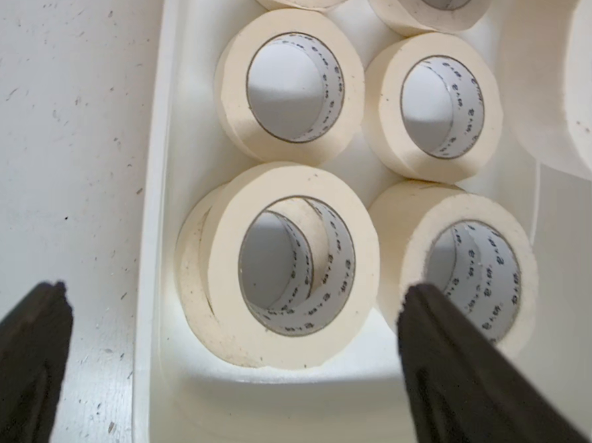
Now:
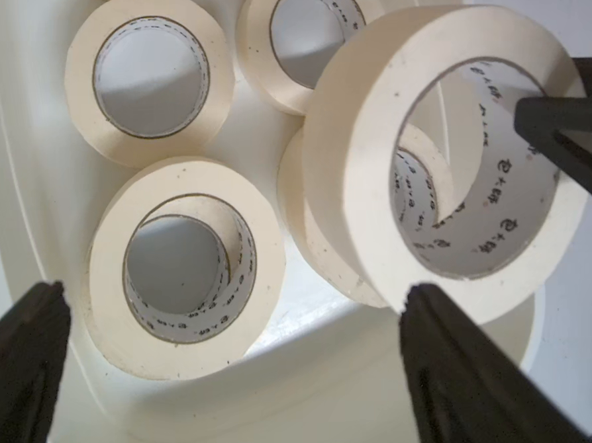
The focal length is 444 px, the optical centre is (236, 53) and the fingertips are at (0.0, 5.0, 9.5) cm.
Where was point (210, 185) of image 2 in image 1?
[333, 198]
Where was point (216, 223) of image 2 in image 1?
[312, 238]
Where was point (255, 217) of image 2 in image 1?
[362, 242]
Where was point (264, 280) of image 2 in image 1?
[354, 303]
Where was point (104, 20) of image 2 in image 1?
[272, 24]
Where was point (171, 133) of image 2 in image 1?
[296, 141]
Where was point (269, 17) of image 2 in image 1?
[405, 75]
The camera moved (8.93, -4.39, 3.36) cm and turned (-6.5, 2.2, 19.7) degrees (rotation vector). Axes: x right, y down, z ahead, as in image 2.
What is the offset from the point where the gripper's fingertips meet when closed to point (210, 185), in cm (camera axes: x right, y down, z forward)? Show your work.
Same point in image 1: (333, 198)
Lens distortion: small
Without the rotation = (333, 198) rotated by (6.5, -2.2, -19.7) degrees = (347, 107)
Parallax in x = 347 - 210 = 137 px
Pixels from centre = 347 - 236 = 111 px
Depth = (focal length · move right - pixels from centre · move ahead) / parallax = (444 · 8.93 - 111 · 3.36) / 137 = (3964.92 - 372.96) / 137 = 3591.96 / 137 = 26.2 cm
Right of the camera ≈ -1.5 cm
Down from the camera ≈ 7.3 cm
From the fingertips = (right, down, depth) - fingertips = (-1.5, 7.3, 26.2) - (0.0, 5.0, 9.5) = (-1.5, 2.3, 16.7) cm
Between the fingers? no
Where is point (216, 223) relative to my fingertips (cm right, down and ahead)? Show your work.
Same point in image 1: (312, 238)
Lens distortion: small
Without the rotation = (312, 238) rotated by (6.5, -2.2, -19.7) degrees = (339, 150)
Parallax in x = 339 - 216 = 123 px
Pixels from centre = 339 - 236 = 103 px
Depth = (focal length · move right - pixels from centre · move ahead) / parallax = (444 · 8.93 - 103 · 3.36) / 123 = (3964.92 - 346.08) / 123 = 3618.84 / 123 = 29.4 cm
Right of the camera ≈ -1.3 cm
Down from the camera ≈ 10.5 cm
From the fingertips = (right, down, depth) - fingertips = (-1.3, 10.5, 29.4) - (0.0, 5.0, 9.5) = (-1.3, 5.5, 19.9) cm
Between the fingers? no
